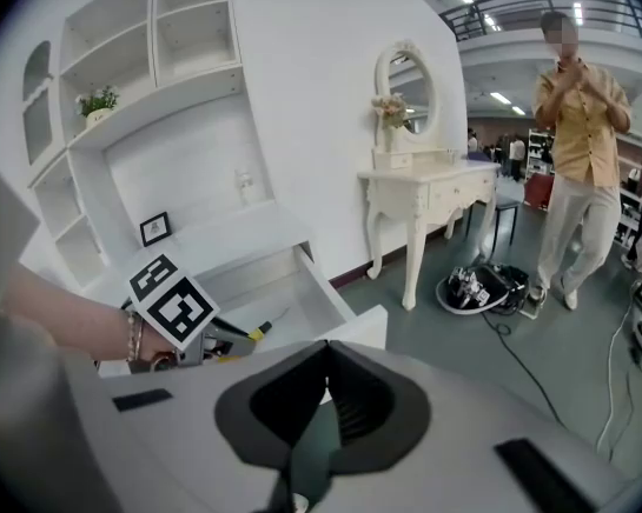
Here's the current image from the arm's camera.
Of the point at (404,192) and the point at (391,320), which is a longer way from the camera?
the point at (391,320)
Report the depth value at the white dressing table located at (429,192).
around 675 mm
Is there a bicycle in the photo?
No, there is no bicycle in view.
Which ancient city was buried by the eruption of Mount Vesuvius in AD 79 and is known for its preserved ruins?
Pompeii was buried by the eruption of Mount Vesuvius in AD 79.
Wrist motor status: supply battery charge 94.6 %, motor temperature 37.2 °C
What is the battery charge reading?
94.6 %
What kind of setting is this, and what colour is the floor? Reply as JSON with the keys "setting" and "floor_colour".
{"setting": "indoors", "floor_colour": "grey-green"}
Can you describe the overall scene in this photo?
A gripper is in the foreground near a white desk unit with shelves and an open drawer, where a person's arm reaches in beside black-and-white square markers. Across the room are a white vanity with an oval mirror and a standing person in a yellowish shirt and pale trousers. Cables and a pile of dark items lie on the floor.
